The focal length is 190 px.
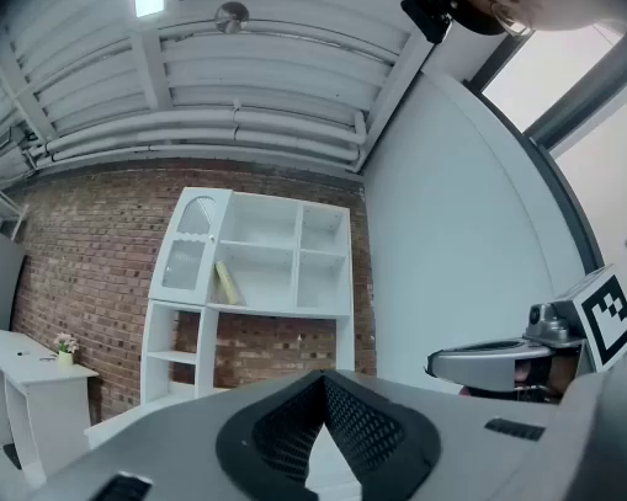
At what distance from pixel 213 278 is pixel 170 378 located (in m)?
0.689

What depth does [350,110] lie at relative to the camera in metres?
1.474

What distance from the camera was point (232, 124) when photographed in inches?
51.51

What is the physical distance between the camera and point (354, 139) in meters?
1.305

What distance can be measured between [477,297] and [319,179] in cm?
148.8

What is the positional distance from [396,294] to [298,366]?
0.754m

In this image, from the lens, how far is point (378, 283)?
127.6cm

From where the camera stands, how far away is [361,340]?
1140 millimetres

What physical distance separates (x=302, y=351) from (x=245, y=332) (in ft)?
1.197

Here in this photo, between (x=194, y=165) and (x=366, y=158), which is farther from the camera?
(x=366, y=158)

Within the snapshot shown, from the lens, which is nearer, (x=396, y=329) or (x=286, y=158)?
(x=396, y=329)

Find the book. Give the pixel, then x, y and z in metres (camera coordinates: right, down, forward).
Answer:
(227, 283), at (-0.407, 0.149, 0.827)

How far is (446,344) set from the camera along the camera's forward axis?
0.657 meters

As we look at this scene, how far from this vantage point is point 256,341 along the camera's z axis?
1010 millimetres

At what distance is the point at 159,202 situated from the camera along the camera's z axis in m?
1.248

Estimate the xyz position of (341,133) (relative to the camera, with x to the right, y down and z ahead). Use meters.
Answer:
(0.198, -0.873, 1.279)

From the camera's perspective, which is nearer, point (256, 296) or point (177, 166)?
point (256, 296)

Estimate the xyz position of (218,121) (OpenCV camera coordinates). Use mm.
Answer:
(-743, -1028, 1262)
